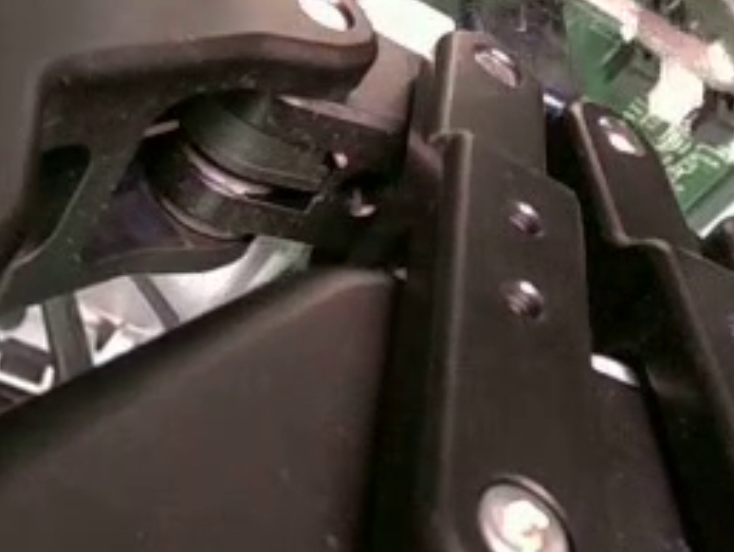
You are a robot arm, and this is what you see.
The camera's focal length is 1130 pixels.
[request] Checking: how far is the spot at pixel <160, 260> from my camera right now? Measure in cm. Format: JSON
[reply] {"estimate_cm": 11.3}
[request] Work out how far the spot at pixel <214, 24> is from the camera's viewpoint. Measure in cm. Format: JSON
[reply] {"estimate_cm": 10.6}
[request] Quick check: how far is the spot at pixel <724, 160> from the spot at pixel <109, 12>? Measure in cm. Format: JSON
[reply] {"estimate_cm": 16.3}
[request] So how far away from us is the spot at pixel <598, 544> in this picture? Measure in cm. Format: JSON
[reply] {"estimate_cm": 7.2}
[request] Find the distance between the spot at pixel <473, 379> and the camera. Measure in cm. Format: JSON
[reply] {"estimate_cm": 7.9}
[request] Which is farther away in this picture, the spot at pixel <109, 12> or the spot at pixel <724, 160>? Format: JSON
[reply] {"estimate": "spot at pixel <724, 160>"}
